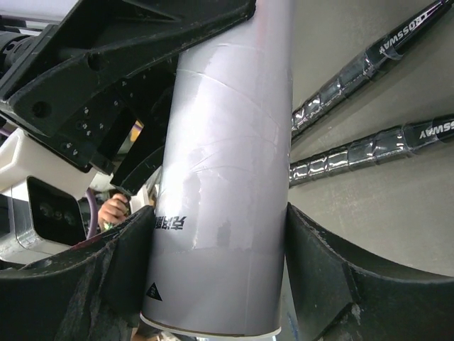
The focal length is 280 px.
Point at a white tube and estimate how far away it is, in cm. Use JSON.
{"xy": [213, 284], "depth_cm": 10.4}
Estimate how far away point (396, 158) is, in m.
0.20
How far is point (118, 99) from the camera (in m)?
0.17
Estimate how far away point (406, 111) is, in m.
0.20
